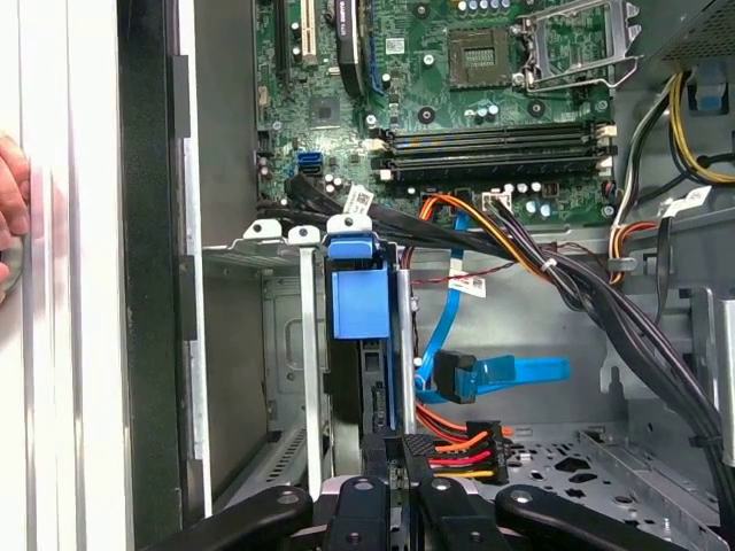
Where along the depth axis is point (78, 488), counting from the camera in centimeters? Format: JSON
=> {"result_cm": 34.6}
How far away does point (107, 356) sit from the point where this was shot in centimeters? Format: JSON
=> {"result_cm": 34.7}
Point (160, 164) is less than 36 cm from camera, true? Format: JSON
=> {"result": true}
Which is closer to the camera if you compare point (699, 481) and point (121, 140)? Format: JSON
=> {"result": "point (121, 140)"}
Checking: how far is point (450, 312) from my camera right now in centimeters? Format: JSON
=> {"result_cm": 26.0}
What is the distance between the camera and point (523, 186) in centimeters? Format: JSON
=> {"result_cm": 29.9}
